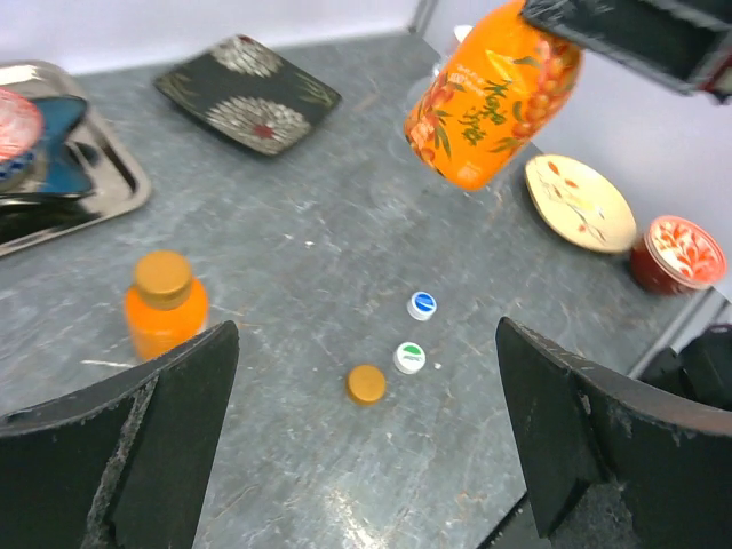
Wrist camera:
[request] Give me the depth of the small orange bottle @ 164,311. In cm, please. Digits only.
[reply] 33.6
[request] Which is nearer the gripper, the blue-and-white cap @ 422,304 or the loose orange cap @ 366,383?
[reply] loose orange cap
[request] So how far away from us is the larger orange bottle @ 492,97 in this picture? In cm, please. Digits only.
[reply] 22.4
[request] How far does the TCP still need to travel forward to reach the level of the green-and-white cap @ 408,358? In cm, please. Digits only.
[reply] 15.3
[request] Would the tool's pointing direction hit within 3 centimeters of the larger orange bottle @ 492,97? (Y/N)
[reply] N.
